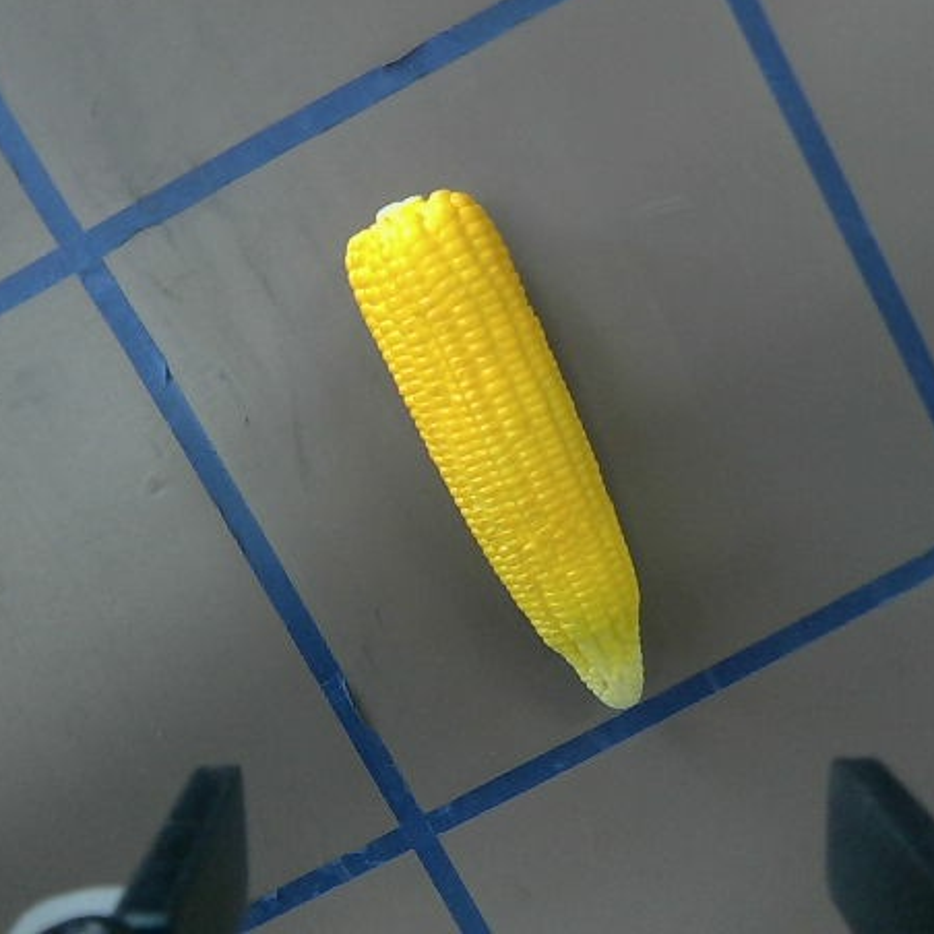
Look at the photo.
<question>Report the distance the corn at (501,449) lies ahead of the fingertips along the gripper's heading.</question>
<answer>5.6 inches</answer>
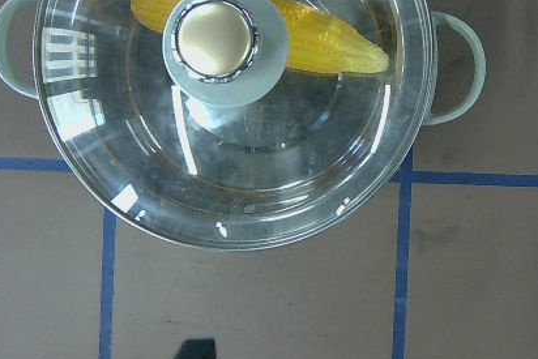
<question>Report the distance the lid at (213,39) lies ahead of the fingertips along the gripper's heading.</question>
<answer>6.1 inches</answer>
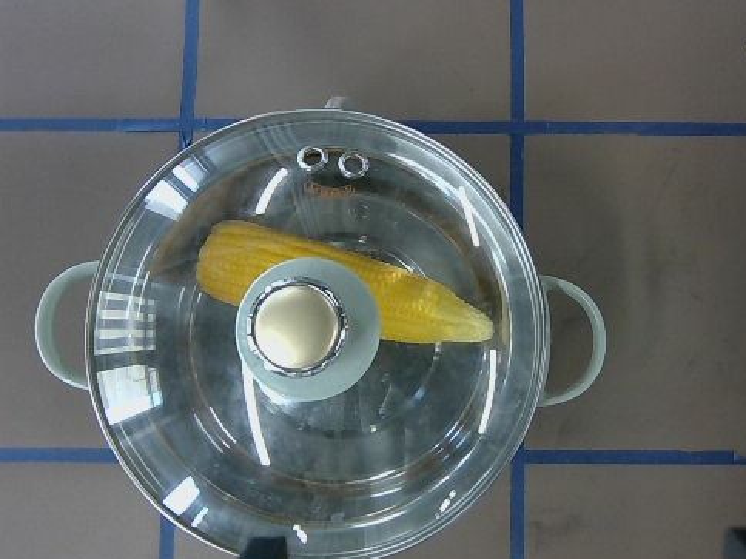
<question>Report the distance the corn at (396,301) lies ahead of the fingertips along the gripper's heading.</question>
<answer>10.5 inches</answer>
